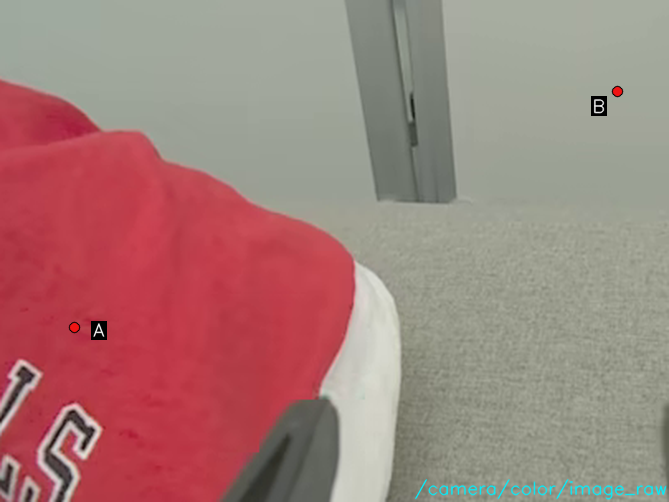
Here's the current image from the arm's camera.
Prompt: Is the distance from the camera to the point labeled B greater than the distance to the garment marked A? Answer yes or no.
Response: yes

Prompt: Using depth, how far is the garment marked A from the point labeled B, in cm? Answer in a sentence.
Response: A straight line from the garment marked A to the point labeled B would be 58 centimetres long.

